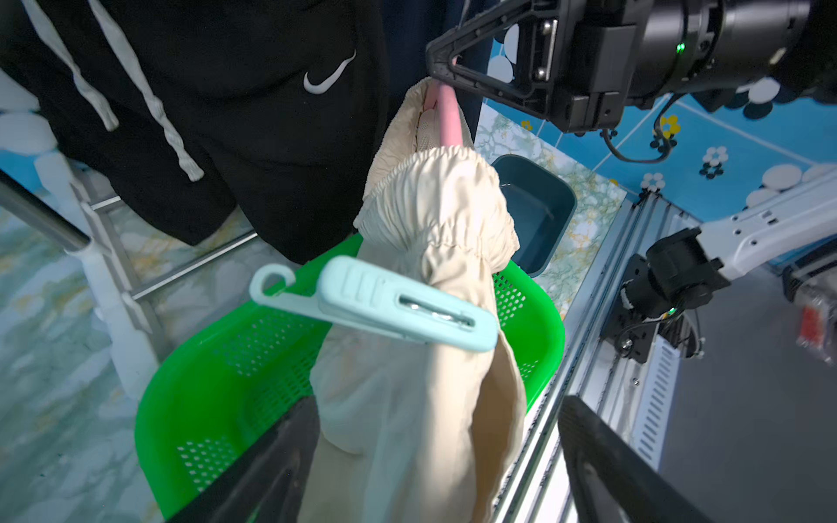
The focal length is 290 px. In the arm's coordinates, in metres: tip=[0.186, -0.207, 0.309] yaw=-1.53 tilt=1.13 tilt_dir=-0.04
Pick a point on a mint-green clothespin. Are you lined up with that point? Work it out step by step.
Mint-green clothespin: at (385, 303)
Where the gripper would land, going straight down: (432, 411)
Error right in the image: about -0.018 m
Error up in the image: about 0.022 m
Image right, in the arm's axes = (cos(yaw), sin(yaw)) = (cos(-1.53), sin(-1.53)) = (0.041, -0.999)
Image up, in the arm's axes = (-sin(yaw), cos(yaw)) = (0.999, 0.041)
Move = error right * image right + error up * image up = -0.018 * (0.041, -0.999) + 0.022 * (0.999, 0.041) = (0.021, 0.019) m
Target = tip + move = (0.186, -0.207) + (0.021, 0.019) = (0.207, -0.188) m
Length of the move = sqrt(0.021^2 + 0.019^2) = 0.028 m
Lined up (within 0.02 m)? 0.028 >= 0.02, so no
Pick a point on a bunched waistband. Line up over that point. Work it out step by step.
Bunched waistband: at (435, 217)
Where the gripper would land, going straight down: (432, 411)
Error right in the image: about -0.003 m
Error up in the image: about 0.057 m
Image right, in the arm's axes = (cos(yaw), sin(yaw)) = (cos(-1.53), sin(-1.53)) = (0.041, -0.999)
Image up, in the arm's axes = (-sin(yaw), cos(yaw)) = (0.999, 0.041)
Move = error right * image right + error up * image up = -0.003 * (0.041, -0.999) + 0.057 * (0.999, 0.041) = (0.057, 0.005) m
Target = tip + move = (0.186, -0.207) + (0.057, 0.005) = (0.243, -0.202) m
Length of the move = sqrt(0.057^2 + 0.005^2) = 0.057 m
Lined up before moving (within 0.02 m)? 0.057 >= 0.02, so no
